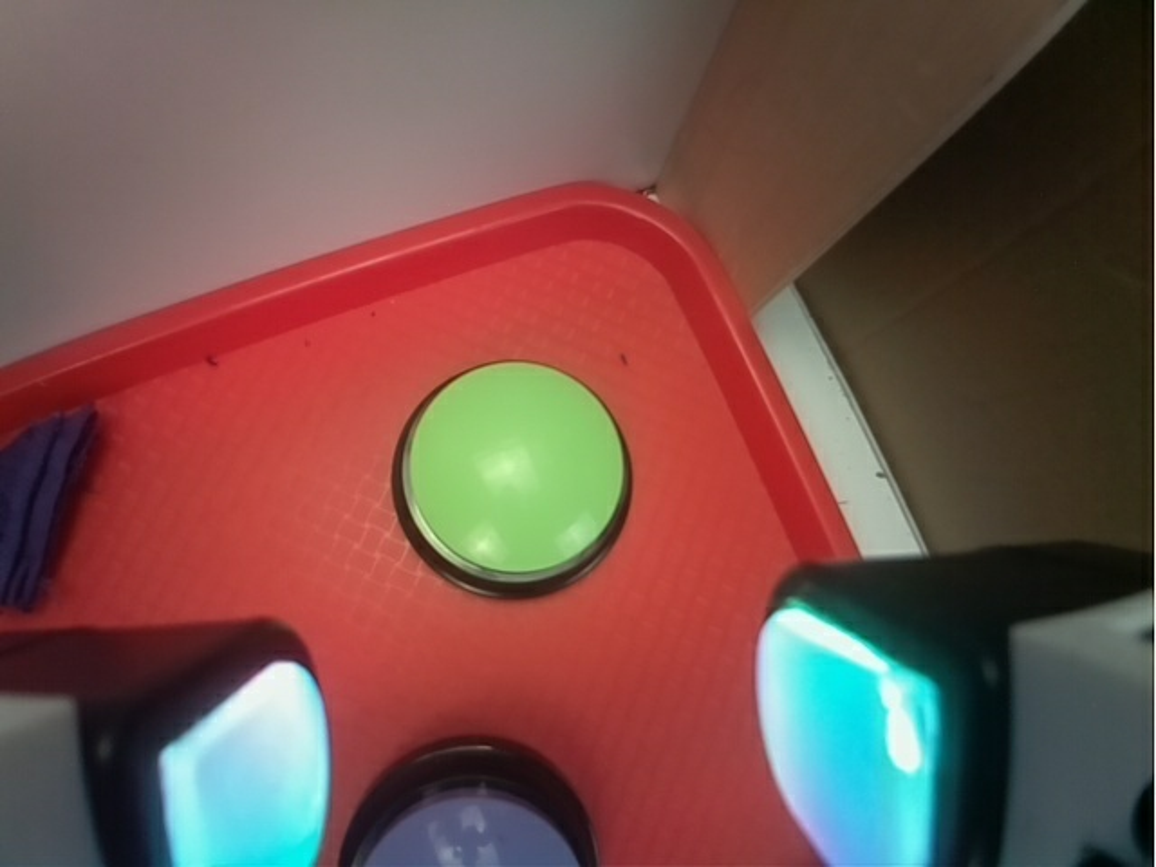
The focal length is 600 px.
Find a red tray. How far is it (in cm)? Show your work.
Pixel: (255, 401)
Edge pixels: (74, 524), (844, 524)
Apparent size = 844 - 74 = 770 px
Real size ≈ 28.8 cm
Depth = focal length * real size / apparent size = 600 * 28.8 / 770 = 22.4 cm
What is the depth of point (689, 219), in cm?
25.2
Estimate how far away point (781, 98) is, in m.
0.185
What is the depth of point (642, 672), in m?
0.222
